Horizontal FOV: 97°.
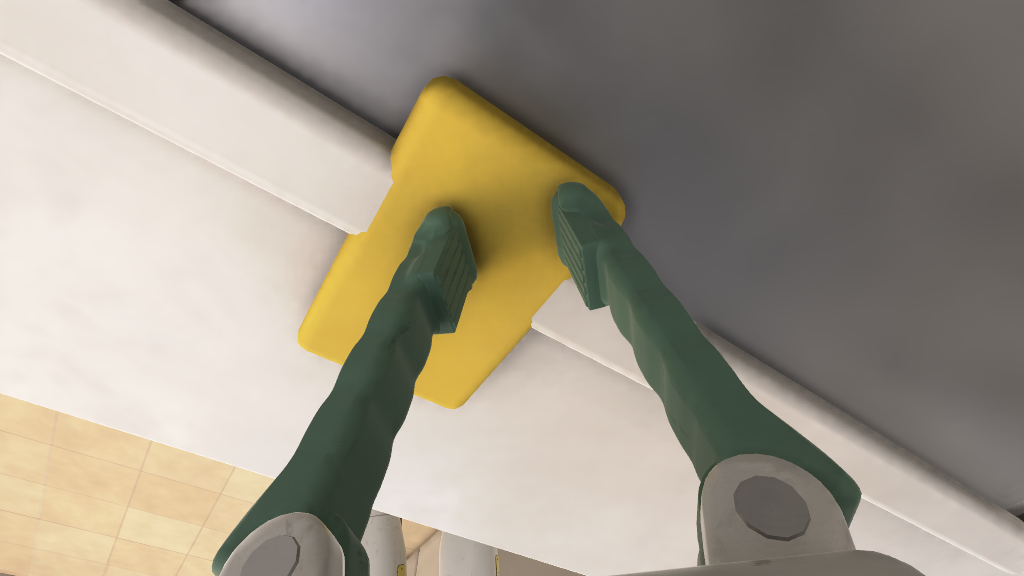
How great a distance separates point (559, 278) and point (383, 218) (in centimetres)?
7.4

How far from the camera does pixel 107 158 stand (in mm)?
184

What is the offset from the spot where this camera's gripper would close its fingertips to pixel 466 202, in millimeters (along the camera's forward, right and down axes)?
(-5, -17, -12)

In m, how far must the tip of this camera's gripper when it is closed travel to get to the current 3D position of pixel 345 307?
0.080

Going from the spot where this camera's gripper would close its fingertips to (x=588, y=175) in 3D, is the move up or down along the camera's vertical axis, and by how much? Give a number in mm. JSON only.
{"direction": "up", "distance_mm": 23}

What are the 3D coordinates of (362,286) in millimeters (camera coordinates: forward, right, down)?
(191, -63, -1)

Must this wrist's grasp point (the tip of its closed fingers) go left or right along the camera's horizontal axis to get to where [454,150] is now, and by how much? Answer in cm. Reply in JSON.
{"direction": "left", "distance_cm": 2.0}

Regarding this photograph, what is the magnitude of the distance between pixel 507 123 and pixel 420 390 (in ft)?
0.442

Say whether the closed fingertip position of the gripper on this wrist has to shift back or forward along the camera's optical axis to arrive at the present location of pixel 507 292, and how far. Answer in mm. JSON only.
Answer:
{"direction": "forward", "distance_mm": 19}

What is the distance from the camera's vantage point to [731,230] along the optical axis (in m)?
0.203

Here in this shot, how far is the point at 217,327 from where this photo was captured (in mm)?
235

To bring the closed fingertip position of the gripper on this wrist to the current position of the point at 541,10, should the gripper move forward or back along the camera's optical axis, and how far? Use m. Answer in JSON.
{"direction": "back", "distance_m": 0.022}

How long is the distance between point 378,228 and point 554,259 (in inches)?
2.77

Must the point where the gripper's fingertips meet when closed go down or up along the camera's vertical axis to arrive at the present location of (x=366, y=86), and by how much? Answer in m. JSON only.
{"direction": "up", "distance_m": 0.053}

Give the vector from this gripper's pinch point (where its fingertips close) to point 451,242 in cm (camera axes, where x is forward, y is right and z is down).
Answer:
(-1.9, -2.1, 0.5)

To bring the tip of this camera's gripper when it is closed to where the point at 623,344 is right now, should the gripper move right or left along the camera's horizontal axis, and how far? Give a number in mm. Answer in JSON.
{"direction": "right", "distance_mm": 52}

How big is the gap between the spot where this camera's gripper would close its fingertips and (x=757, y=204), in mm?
108

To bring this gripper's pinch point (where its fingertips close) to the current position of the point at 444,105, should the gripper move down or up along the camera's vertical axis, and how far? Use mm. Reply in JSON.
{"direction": "up", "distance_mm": 40}

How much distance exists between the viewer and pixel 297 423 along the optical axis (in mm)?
278

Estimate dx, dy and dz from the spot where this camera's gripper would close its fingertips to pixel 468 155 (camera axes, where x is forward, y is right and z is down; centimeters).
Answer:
(-1.5, -1.5, -2.6)
